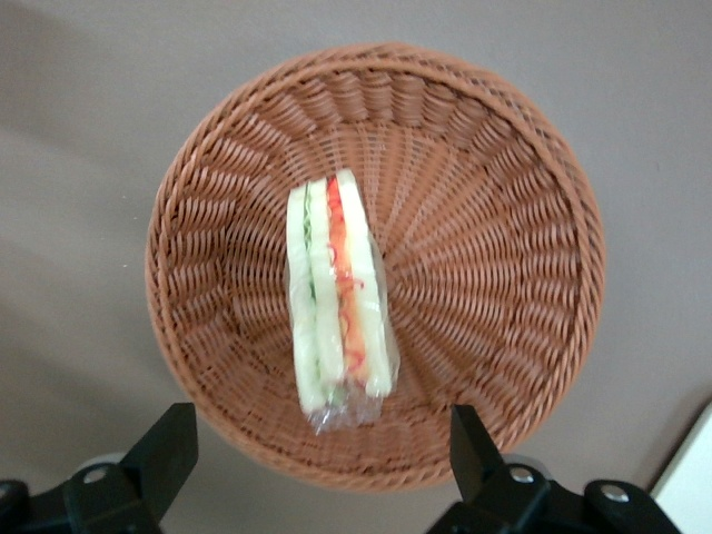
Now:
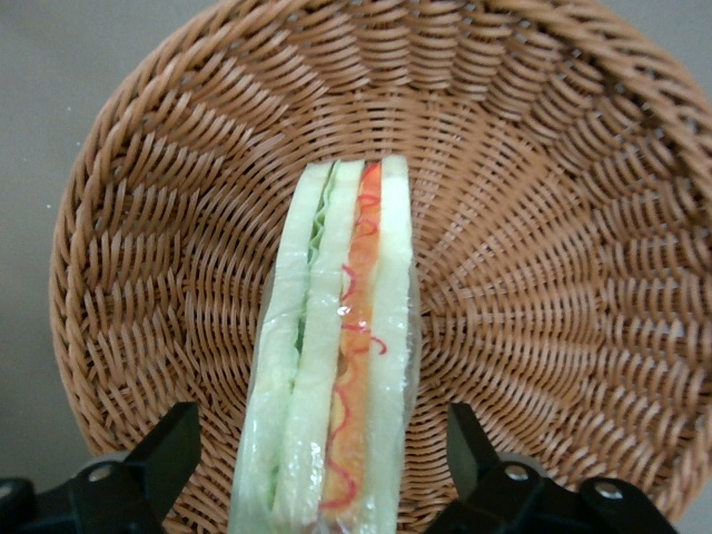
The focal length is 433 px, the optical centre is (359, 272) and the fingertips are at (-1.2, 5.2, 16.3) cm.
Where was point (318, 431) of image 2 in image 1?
[336, 336]
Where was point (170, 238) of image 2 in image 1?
[213, 263]
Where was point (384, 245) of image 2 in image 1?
[348, 226]
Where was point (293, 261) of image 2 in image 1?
[297, 251]
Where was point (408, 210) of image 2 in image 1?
[360, 202]
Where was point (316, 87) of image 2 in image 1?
[283, 139]
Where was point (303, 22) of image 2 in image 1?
[265, 107]
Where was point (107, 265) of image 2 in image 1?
[181, 289]
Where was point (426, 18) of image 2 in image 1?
[337, 83]
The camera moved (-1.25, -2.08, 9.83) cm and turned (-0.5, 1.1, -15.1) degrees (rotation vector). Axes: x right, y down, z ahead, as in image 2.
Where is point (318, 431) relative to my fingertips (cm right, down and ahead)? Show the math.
In image 1: (336, 336)
Lens distortion: small
With the camera's turn undone = (336, 336) rotated by (0.5, -1.1, 15.1) degrees = (312, 323)
Parallax in y = 323 − 431 = -108 px
Pixels from centre = 323 − 272 = 51 px
Depth = (focal length × move down − pixels from centre × move ahead) / parallax = (433 × (-2.08) − 51 × 9.83) / (-108) = (-900.64 − 501.33) / (-108) = -1401.97 / (-108) = 13.0 cm
Right of the camera = (x − centre x) × depth / focal length = (318 − 359) × 13.0 / 433 = -1.2 cm
Down from the camera = (y − centre y) × depth / focal length = (431 − 272) × 13.0 / 433 = 4.8 cm
From the fingertips = (right, down, depth) − fingertips = (-1.2, 4.8, 13.0) − (-1.2, 5.2, 16.3) = (0.0, -0.4, -3.3) cm
Between the fingers? maybe
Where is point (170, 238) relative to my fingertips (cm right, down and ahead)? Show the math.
In image 1: (213, 263)
Lens distortion: small
With the camera's turn undone = (213, 263) rotated by (0.5, -1.1, 15.1) degrees = (212, 220)
Parallax in x = 212 − 170 = 42 px
Pixels from centre = 212 − 359 = -147 px
Depth = (focal length × move right − pixels from centre × move ahead) / parallax = (433 × (-1.25) − (-147) × 9.83) / 42 = (-541.25 − (-1445.01)) / 42 = 903.76 / 42 = 21.5 cm
Right of the camera = (x − centre x) × depth / focal length = (170 − 359) × 21.5 / 433 = -9.4 cm
Down from the camera = (y − centre y) × depth / focal length = (238 − 272) × 21.5 / 433 = -1.7 cm
From the fingertips = (right, down, depth) − fingertips = (-9.4, -1.7, 21.5) − (-1.2, 5.2, 16.3) = (-8.2, -6.9, 5.2) cm
Between the fingers? no
